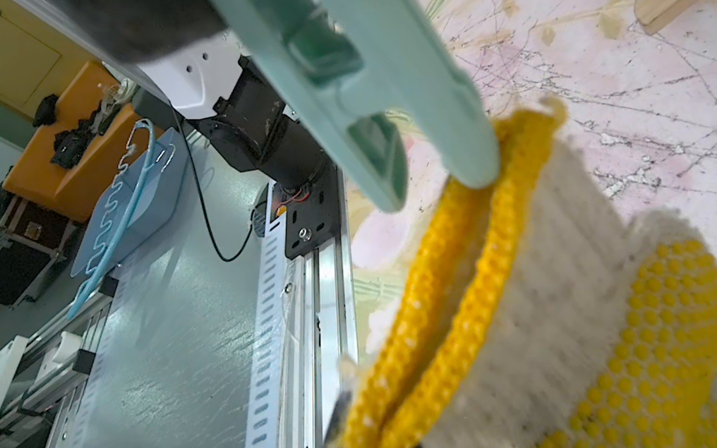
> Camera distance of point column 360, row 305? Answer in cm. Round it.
40
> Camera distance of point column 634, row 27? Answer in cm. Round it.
32
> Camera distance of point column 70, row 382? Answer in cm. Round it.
75
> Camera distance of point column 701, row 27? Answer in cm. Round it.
28
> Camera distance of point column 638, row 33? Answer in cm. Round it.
31
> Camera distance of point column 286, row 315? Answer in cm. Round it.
46
